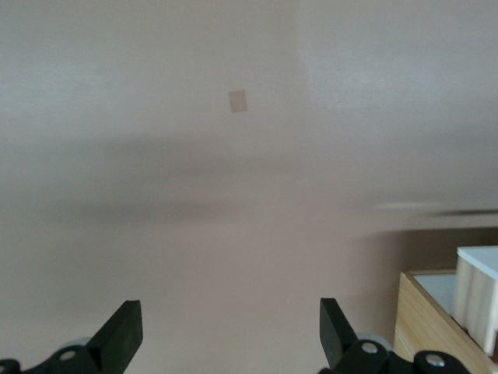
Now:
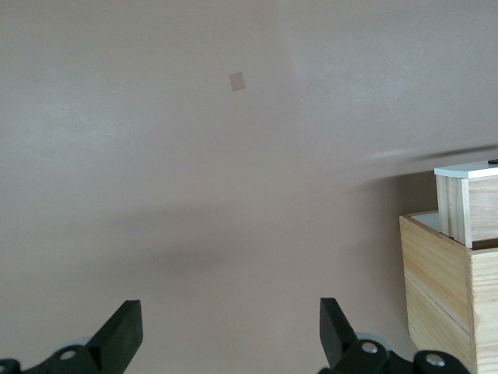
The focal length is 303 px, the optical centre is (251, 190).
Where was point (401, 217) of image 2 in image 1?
[402, 275]
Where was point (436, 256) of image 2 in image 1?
[442, 342]
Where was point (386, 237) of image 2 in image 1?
[383, 292]
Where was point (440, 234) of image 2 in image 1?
[452, 320]
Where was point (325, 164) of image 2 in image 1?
[330, 209]
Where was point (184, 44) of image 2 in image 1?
[176, 45]
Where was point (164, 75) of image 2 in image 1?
[147, 82]
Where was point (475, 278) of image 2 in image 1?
out of view
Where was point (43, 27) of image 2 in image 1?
out of view
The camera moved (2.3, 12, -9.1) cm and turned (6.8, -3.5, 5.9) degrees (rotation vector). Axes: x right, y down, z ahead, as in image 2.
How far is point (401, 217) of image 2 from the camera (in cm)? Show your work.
Match in image 1: (402, 275)
Lens distortion: small
With the camera's turn undone = (402, 275) rotated by (-6.8, 3.5, -5.9) degrees = (443, 301)
Parallax in y = 301 - 217 = 84 px
Pixels from centre = 301 - 190 = 111 px
Depth = (focal length * move down - pixels from centre * move ahead) / parallax = (303 * 12 - 111 * (-9.1)) / 84 = (3636 - (-1010.1)) / 84 = 4646.1 / 84 = 55.3 cm
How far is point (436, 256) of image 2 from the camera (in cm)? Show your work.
Match in image 1: (442, 342)
Lens distortion: small
With the camera's turn undone = (442, 342) rotated by (-6.8, 3.5, -5.9) degrees = (502, 374)
Parallax in y = 374 - 256 = 118 px
Pixels from centre = 374 - 190 = 184 px
Depth = (focal length * move down - pixels from centre * move ahead) / parallax = (303 * 12 - 184 * (-9.1)) / 118 = (3636 - (-1674.4)) / 118 = 5310.4 / 118 = 45.0 cm
